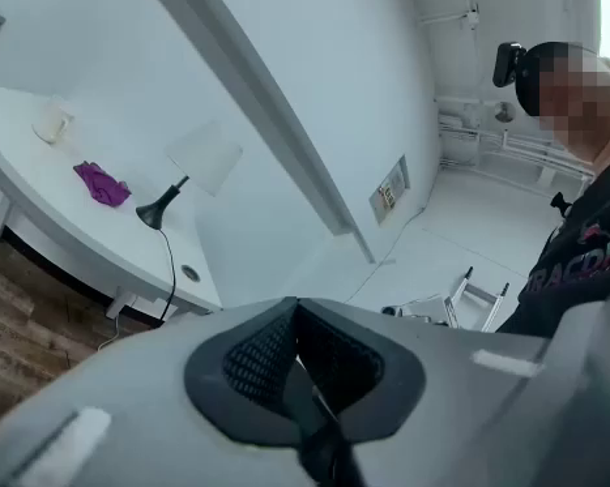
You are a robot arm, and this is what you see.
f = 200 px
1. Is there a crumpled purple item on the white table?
Yes, there is.
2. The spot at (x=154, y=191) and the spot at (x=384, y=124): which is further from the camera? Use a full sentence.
As for the spot at (x=154, y=191) and the spot at (x=384, y=124), the farther away is the spot at (x=384, y=124).
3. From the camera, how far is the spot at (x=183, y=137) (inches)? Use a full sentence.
In camera coordinates, the spot at (x=183, y=137) has a depth of 17.3 inches.
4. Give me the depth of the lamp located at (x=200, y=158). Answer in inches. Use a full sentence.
As far as I can tell, the lamp located at (x=200, y=158) is 17.9 inches from the camera.
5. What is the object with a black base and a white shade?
It is a table lamp.
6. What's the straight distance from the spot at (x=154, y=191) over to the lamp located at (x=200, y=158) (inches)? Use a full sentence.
Taking depth into account, the spot at (x=154, y=191) and the lamp located at (x=200, y=158) are 17.0 inches apart.
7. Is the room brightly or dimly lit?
The room is brightly lit, with a cool, pale light.
